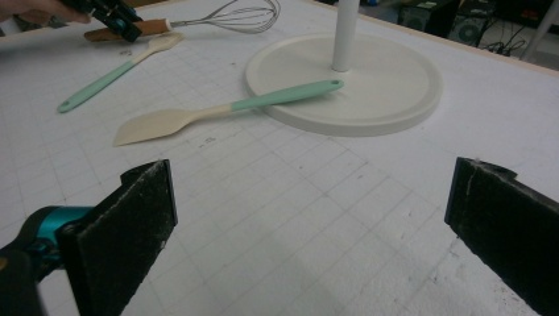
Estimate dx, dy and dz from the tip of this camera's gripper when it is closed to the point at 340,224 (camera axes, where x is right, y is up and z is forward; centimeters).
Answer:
(3.0, -3.4, 6.9)

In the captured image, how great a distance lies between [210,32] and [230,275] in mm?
380

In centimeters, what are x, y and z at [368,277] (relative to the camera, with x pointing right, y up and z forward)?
(4.9, -6.6, 15.7)

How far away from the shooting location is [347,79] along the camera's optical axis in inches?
11.52

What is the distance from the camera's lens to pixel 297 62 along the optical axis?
0.33m

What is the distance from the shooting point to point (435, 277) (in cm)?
15.6

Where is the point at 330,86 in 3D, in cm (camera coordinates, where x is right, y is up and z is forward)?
(4.5, 6.4, 25.6)

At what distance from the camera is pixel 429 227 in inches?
7.02

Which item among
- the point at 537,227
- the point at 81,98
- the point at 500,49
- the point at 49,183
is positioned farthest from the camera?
the point at 500,49

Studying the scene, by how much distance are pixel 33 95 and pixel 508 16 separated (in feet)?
6.92

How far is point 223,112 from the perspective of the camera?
25.6 centimetres

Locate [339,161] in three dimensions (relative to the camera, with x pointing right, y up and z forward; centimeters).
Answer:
(4.7, -0.2, 22.2)

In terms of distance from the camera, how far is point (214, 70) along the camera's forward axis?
0.34 metres

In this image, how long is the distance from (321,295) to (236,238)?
5.9cm

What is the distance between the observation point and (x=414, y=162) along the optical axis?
219 millimetres

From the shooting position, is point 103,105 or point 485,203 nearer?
point 485,203

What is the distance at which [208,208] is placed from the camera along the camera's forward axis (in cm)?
19.3

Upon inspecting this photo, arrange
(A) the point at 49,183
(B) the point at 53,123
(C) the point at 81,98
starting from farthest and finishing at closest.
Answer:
(C) the point at 81,98 → (B) the point at 53,123 → (A) the point at 49,183

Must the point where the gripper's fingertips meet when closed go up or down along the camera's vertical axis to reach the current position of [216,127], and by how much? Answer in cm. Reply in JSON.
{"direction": "up", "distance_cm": 3.6}

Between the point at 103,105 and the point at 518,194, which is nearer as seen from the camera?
the point at 518,194

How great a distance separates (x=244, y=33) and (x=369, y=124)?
0.903ft

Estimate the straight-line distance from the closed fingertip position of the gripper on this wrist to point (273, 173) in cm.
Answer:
10.4

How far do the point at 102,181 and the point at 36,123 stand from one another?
12.4 centimetres

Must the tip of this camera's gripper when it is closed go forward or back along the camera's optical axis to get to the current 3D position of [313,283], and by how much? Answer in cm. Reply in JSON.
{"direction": "forward", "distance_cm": 4.3}

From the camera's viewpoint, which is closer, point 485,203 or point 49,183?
point 485,203

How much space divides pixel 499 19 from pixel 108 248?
2147 millimetres

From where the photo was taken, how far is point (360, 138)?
0.24 meters
